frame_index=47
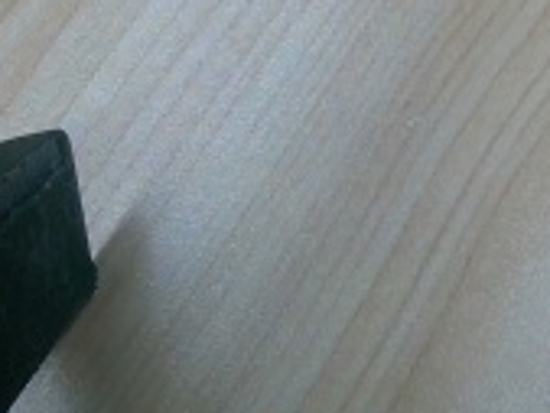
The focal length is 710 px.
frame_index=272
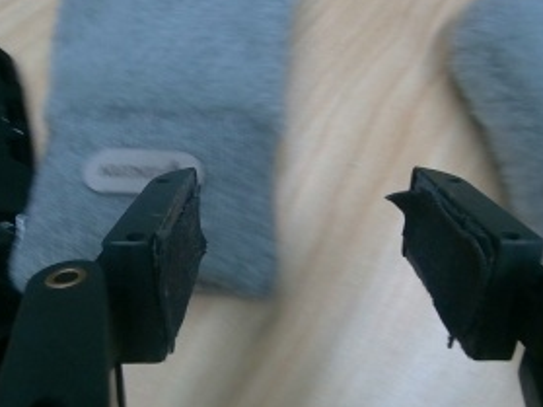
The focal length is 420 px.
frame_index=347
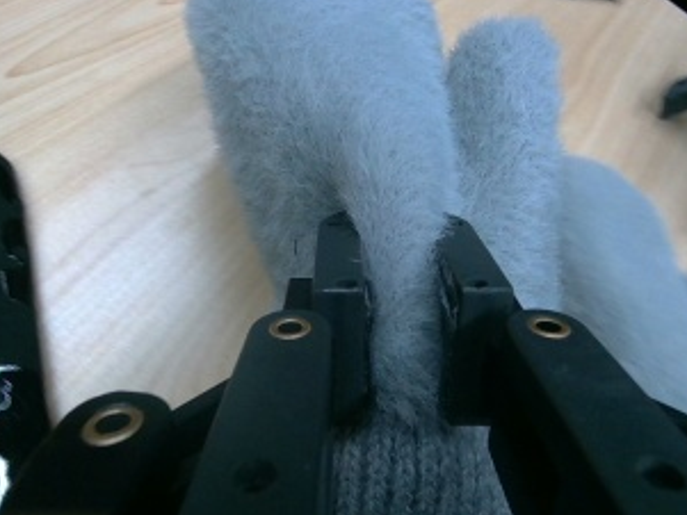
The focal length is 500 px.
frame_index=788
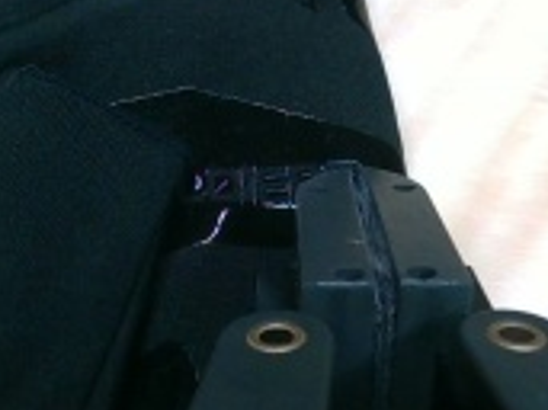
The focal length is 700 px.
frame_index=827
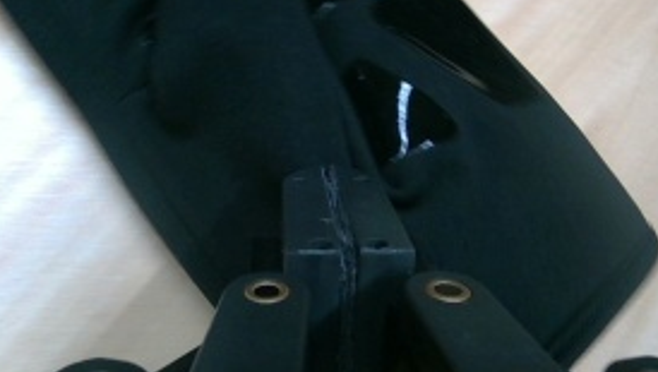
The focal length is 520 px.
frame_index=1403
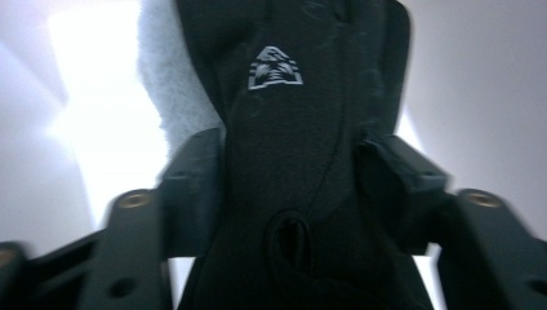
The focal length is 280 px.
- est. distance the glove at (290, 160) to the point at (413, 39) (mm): 175
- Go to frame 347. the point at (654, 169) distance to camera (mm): 277
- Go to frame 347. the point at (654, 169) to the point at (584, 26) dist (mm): 119
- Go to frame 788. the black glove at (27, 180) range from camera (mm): 100
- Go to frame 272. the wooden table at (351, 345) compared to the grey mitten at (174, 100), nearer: wooden table
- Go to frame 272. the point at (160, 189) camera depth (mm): 95
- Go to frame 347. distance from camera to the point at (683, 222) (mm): 264
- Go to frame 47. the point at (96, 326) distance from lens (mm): 97
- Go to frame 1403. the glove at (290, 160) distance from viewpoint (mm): 89
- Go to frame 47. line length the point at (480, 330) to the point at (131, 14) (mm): 71
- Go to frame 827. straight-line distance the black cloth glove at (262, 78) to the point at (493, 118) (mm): 57
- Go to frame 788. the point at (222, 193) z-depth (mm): 104
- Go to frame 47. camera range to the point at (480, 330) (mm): 90
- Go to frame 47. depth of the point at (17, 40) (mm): 114
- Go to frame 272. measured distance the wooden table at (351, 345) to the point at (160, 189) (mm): 92
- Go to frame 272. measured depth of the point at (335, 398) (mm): 142
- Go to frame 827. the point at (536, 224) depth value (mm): 122
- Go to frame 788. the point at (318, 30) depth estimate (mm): 117
